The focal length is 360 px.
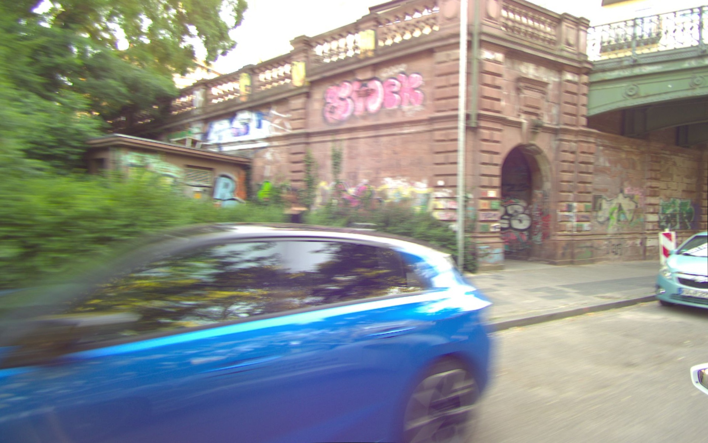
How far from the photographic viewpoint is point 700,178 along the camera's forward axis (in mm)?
15708

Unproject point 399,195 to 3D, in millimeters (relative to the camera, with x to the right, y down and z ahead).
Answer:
(1322, -843, 11128)

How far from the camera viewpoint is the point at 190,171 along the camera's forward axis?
40.2 feet

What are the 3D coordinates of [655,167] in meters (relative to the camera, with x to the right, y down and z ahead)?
(11.73, -2.14, 14.23)

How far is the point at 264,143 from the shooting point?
1351 cm

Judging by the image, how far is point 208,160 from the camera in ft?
41.4

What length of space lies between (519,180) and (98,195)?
1217 centimetres

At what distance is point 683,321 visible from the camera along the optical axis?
599 cm

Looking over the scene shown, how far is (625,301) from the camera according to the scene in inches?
293

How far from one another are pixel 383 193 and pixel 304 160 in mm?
3186

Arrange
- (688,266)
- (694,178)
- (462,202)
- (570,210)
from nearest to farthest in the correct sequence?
(688,266)
(462,202)
(570,210)
(694,178)

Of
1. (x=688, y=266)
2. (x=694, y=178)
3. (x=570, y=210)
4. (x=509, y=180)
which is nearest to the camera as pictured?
(x=688, y=266)

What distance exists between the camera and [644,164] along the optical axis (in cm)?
1380

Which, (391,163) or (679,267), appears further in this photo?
(391,163)

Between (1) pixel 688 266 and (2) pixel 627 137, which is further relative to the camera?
(2) pixel 627 137

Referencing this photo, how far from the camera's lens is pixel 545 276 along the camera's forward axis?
9365mm

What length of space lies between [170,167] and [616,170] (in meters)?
15.4

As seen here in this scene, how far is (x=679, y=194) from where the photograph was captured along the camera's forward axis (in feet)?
50.5

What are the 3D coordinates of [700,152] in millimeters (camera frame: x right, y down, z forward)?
(14889, -2978, 15723)

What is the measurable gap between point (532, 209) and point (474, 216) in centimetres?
347

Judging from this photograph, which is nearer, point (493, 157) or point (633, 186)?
point (493, 157)

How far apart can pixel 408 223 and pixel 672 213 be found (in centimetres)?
1294

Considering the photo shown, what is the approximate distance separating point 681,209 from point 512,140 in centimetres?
1037
